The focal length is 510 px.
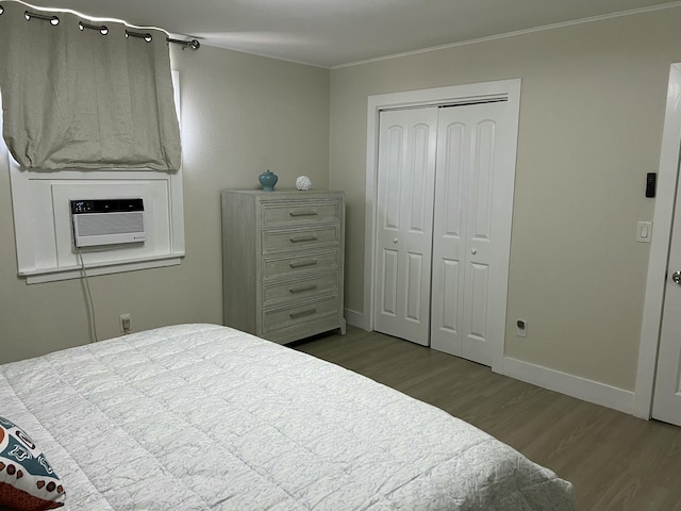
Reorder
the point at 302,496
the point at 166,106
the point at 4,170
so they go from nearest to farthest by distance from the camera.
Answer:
the point at 302,496, the point at 4,170, the point at 166,106

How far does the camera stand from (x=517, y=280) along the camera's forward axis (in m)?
3.53

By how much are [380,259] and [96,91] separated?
2.53 m

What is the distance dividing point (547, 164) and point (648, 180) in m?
0.61

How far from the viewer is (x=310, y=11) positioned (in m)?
2.93

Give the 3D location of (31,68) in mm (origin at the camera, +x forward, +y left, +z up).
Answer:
(2895, 1769, 1069)

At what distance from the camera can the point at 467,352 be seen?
3943 mm

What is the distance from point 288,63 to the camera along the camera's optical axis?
427cm

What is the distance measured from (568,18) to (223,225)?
2.74 metres

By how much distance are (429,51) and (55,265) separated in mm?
3025

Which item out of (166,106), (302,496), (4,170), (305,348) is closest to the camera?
(302,496)

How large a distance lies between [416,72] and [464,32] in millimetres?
640

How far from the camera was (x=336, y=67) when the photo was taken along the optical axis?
4.55 m

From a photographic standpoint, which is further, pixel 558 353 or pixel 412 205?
pixel 412 205

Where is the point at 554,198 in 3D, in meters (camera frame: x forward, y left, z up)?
(3.29, -1.39, 0.37)

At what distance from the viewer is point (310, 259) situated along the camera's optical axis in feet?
13.5

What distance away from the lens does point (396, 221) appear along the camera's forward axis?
14.2ft

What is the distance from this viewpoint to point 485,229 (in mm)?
3717

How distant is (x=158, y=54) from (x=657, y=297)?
3448 millimetres

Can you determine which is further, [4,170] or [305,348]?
[305,348]

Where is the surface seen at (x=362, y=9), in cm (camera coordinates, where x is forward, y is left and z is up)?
(288, -12, 140)

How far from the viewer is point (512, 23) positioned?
3.17 meters

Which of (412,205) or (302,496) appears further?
(412,205)
